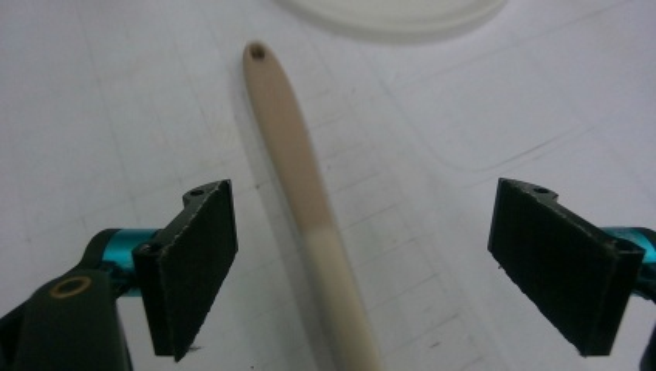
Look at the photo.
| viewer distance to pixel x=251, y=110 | 187 mm |
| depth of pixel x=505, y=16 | 226 mm |
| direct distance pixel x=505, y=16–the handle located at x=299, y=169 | 180 mm |
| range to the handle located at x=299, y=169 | 169 mm |
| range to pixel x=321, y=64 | 202 mm |
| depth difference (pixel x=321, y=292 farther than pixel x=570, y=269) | 80 mm |
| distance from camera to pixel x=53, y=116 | 179 mm |
